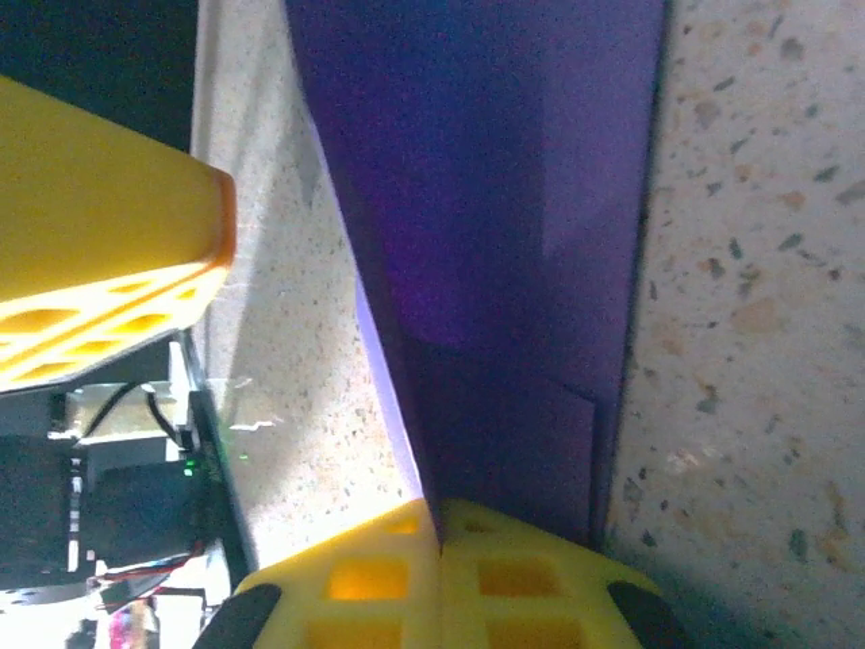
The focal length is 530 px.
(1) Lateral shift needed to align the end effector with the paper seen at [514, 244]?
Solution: Right: 1.2 cm
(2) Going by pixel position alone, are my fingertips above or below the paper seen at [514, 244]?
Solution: Below
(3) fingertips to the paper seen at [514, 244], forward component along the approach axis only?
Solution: ~2.0 cm
